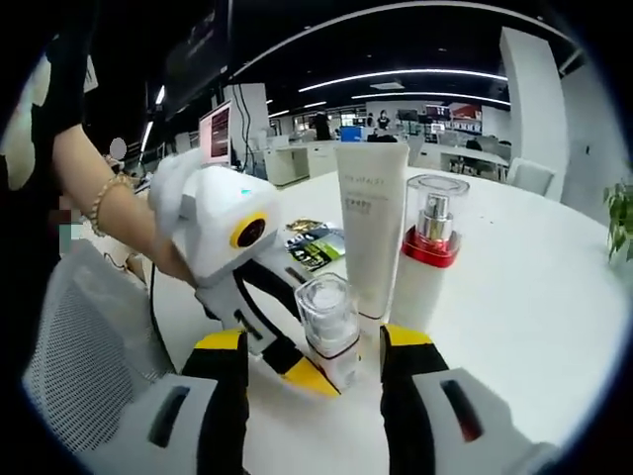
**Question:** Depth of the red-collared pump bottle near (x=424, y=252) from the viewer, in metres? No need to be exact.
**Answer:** 0.12 metres.

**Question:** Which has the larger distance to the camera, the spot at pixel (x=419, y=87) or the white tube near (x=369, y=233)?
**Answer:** The spot at pixel (x=419, y=87).

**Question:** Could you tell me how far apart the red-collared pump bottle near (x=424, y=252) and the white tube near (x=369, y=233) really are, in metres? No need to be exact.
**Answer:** 0.05 metres.

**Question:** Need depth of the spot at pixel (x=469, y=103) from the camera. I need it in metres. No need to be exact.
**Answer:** 3.48 metres.

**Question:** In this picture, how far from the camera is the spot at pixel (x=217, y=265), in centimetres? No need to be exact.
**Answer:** 12 centimetres.

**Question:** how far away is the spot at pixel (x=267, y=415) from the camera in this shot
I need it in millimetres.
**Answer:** 135 millimetres.

